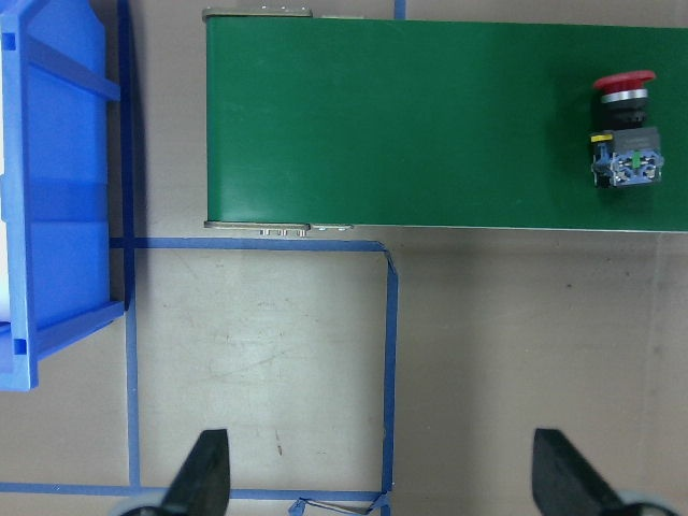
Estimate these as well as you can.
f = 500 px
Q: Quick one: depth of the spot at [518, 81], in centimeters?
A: 36.9 cm
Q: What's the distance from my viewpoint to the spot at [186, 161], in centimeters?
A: 44.3 cm
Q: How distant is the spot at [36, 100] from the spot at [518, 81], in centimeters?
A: 33.7 cm
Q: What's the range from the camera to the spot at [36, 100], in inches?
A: 13.0 in
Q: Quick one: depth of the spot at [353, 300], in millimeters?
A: 455 mm
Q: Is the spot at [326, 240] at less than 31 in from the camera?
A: yes
